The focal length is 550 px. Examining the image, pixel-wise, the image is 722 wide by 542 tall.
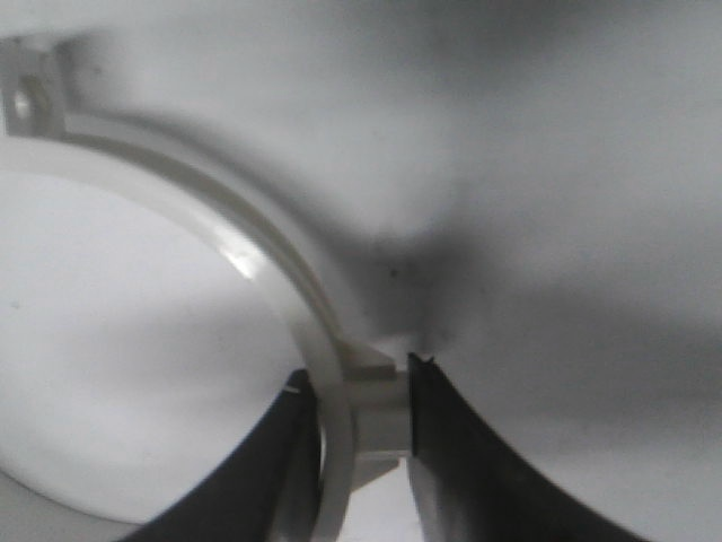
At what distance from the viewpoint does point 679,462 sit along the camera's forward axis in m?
0.14

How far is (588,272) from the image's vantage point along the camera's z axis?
126 mm

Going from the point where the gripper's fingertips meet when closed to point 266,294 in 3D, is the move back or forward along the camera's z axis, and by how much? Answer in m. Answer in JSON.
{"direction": "back", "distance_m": 0.019}

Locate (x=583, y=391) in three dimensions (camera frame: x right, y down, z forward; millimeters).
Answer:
(55, 33, 137)

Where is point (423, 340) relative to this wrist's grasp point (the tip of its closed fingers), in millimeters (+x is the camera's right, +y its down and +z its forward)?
(13, -12, 18)

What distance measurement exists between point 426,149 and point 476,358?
5.2cm

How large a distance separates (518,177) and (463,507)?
7.3cm

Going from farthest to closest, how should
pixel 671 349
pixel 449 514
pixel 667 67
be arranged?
pixel 671 349 → pixel 667 67 → pixel 449 514

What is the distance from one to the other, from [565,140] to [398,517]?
0.11m

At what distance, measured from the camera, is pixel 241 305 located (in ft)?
0.44

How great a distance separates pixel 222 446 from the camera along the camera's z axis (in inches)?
5.83

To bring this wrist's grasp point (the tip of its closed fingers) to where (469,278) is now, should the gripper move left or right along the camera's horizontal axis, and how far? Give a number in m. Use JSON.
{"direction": "right", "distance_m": 0.023}

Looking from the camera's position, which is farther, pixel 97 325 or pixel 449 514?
pixel 97 325

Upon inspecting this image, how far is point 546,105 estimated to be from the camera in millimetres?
114

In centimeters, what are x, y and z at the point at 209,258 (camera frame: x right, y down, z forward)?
(-3.4, 0.0, 12.9)

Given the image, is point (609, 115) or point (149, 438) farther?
point (149, 438)

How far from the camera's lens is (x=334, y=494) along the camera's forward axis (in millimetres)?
105

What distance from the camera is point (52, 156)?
0.314 feet

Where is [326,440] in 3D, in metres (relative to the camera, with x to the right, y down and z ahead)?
(-0.006, 0.034, 0.103)

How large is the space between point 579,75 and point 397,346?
0.234 ft

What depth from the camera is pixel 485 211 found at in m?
0.12

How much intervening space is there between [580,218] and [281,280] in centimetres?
6.8

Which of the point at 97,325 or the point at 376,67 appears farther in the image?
the point at 97,325

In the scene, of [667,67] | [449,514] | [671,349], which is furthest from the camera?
[671,349]

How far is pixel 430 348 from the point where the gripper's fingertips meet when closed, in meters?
0.03

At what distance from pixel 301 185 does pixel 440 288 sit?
0.130 ft

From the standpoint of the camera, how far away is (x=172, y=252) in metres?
0.13
